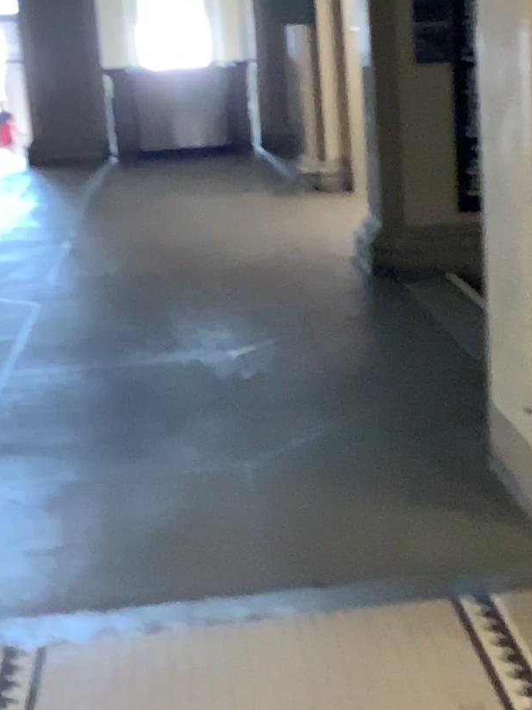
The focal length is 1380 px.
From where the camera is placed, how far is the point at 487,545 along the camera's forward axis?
3.93 m

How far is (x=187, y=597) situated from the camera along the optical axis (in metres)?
3.71

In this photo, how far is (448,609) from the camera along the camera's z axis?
348 centimetres

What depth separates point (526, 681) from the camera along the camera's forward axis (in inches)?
120

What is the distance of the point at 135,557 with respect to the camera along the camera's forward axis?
4.02 metres

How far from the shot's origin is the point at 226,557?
156 inches

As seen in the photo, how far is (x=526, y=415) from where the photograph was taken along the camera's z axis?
4028mm
